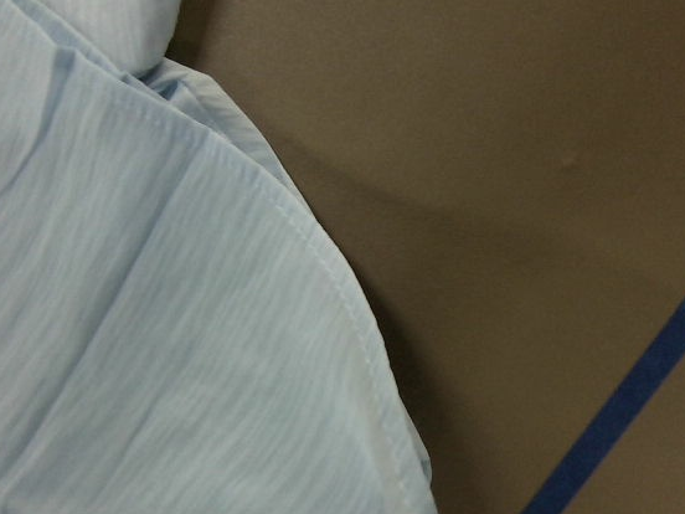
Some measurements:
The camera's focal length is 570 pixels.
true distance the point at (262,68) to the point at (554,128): 100 mm
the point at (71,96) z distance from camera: 197 mm
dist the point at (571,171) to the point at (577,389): 70 mm
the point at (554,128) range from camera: 185 mm
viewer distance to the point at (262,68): 200 mm
